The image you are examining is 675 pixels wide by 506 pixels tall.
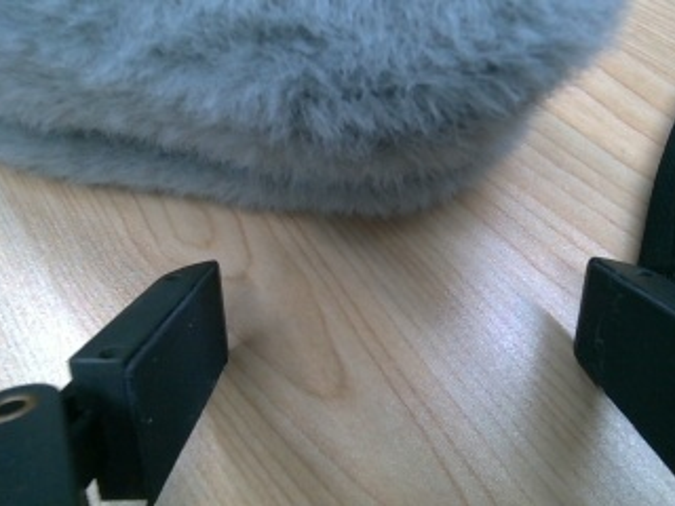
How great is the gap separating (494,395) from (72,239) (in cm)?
10.9

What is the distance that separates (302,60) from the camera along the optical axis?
0.272 ft

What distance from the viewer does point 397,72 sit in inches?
3.16

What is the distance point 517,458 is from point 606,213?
0.07 metres

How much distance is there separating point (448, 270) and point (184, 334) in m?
0.06

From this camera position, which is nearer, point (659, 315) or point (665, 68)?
point (659, 315)

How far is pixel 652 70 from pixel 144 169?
15.7 cm

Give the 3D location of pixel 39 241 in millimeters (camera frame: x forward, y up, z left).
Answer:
(120, 3, 76)

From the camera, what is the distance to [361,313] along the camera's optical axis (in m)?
0.11

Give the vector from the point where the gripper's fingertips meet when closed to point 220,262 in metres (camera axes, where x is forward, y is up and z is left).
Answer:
(0.003, 0.004, 0.043)

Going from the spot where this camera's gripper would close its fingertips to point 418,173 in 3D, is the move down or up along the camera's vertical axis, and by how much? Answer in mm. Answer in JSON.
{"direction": "up", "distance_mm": 24}

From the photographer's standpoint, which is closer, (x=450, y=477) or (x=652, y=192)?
(x=450, y=477)

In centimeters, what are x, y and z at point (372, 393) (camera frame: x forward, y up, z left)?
(9.7, -3.0, -0.8)

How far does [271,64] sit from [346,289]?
52mm

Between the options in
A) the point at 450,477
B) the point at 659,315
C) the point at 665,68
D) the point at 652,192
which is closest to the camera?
the point at 659,315

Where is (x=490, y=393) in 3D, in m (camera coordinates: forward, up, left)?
(0.096, -0.030, -0.033)

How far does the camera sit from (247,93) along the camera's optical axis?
0.09 metres

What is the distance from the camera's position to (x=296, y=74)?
84 mm

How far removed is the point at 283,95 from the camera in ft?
0.28

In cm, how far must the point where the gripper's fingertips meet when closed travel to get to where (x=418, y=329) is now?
1.4

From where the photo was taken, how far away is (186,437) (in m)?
0.07

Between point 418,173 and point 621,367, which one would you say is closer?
point 621,367

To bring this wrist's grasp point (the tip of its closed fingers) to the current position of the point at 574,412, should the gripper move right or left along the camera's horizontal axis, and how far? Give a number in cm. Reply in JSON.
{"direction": "right", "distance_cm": 3.5}

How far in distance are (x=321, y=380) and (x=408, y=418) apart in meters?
0.02

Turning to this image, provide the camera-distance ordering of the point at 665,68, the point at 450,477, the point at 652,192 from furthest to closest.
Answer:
the point at 665,68, the point at 652,192, the point at 450,477

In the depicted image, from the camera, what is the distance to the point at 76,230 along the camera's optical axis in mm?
121

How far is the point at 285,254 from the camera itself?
4.52 inches
